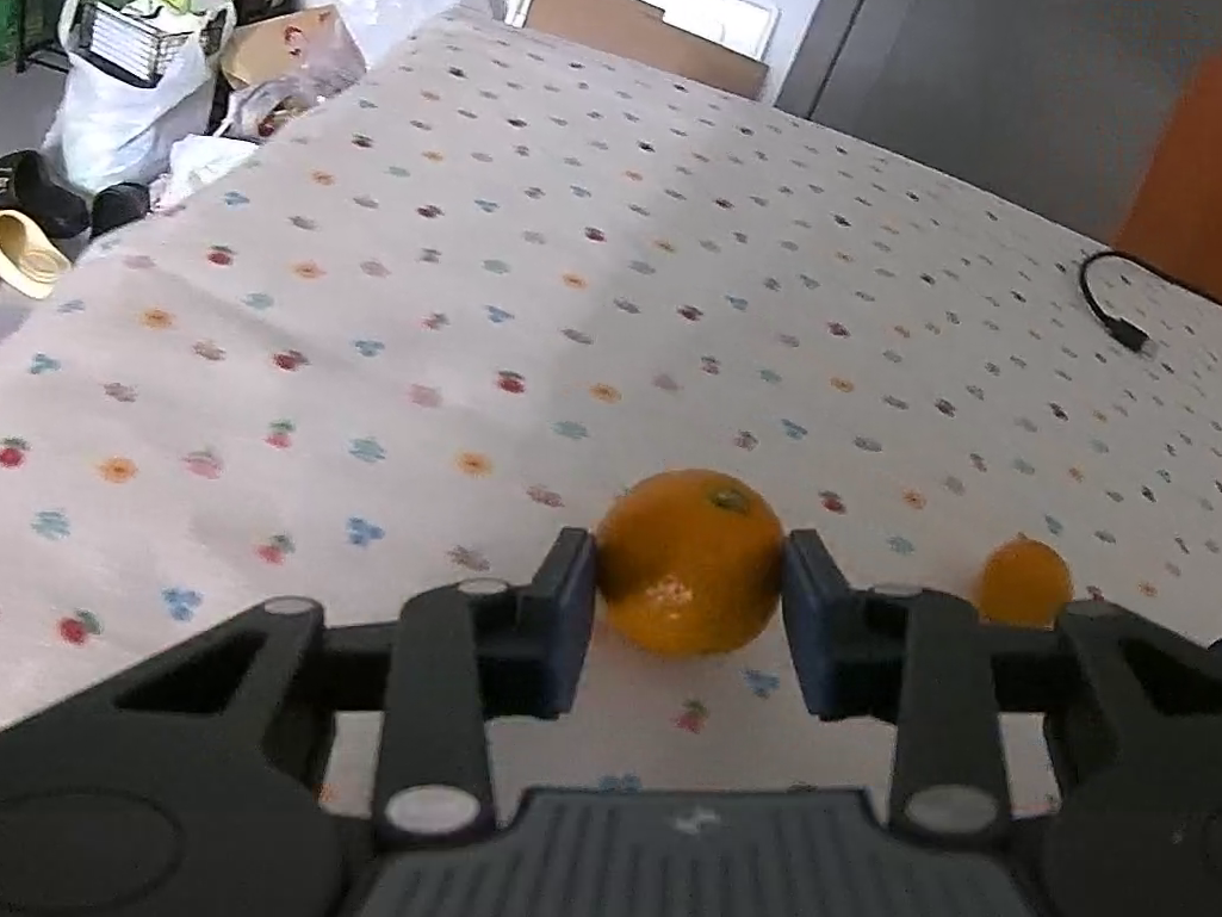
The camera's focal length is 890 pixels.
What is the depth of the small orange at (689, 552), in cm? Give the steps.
True size: about 3.2 cm
Opposite edges: (689, 470), (689, 655)
Size in pixels = 655 - 470 = 185 px
Depth = focal length * true size / size in pixels = 890 * 3.2 / 185 = 15.4 cm
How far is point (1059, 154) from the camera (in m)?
1.644
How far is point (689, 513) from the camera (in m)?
0.147
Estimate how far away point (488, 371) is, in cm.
22.6
